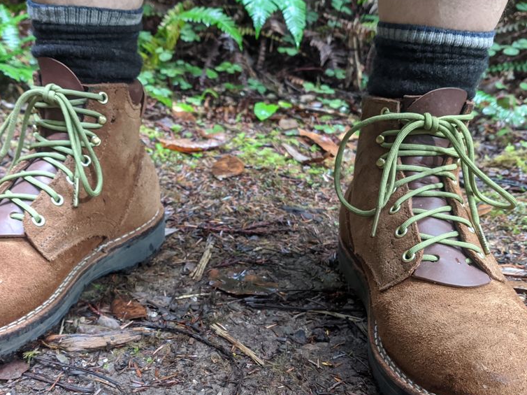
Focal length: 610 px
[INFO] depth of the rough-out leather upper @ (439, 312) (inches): 16
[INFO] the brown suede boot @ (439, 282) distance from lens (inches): 17
